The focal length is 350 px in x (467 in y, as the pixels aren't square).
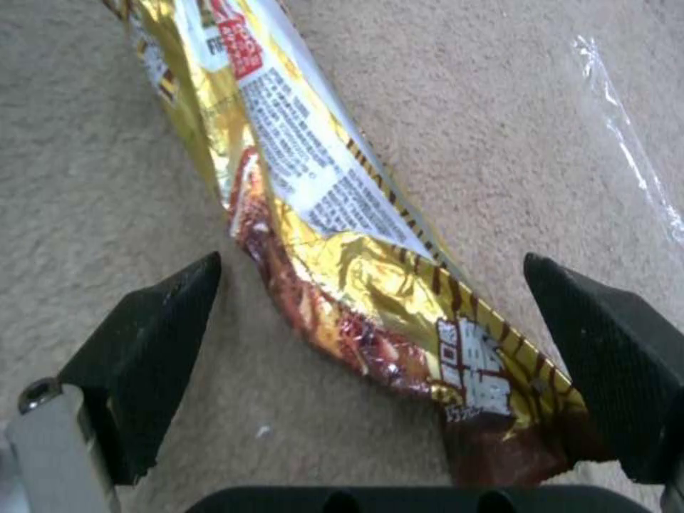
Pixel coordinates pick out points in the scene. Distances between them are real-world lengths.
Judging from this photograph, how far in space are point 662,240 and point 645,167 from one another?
0.036 meters

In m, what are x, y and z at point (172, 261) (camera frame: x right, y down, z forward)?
(-0.056, 0.001, 0.114)

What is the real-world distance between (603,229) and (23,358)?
0.238 meters

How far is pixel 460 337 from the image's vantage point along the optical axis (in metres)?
0.106

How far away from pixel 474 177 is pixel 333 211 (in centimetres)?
8.1

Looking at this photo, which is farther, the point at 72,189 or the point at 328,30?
the point at 328,30

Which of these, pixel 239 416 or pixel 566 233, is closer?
pixel 239 416

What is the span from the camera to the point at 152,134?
0.122 m

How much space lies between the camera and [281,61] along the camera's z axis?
0.351ft

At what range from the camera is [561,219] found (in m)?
0.167

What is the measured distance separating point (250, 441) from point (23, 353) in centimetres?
6.5

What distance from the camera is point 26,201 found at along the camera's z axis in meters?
0.105

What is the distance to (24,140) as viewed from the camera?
109 millimetres

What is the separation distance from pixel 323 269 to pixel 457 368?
0.047m

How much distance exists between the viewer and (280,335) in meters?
0.117

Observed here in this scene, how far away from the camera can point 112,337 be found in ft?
0.248

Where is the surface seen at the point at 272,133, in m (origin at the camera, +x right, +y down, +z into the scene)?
(-0.021, -0.028, 0.106)

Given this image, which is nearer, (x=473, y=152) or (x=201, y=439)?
(x=201, y=439)

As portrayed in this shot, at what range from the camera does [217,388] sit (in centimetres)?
10.7

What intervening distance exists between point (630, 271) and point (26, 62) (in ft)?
0.861

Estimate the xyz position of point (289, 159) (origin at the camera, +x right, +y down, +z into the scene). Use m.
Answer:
(-0.016, -0.022, 0.107)
